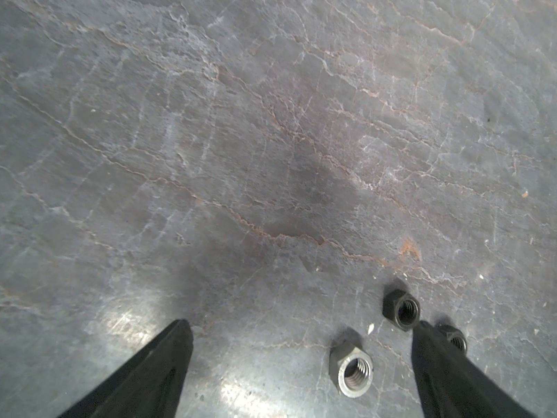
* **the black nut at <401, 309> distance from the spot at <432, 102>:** 6.0 inches
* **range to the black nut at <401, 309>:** 6.0 inches
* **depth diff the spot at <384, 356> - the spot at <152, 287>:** 1.0 inches
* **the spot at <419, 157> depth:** 6.7 inches
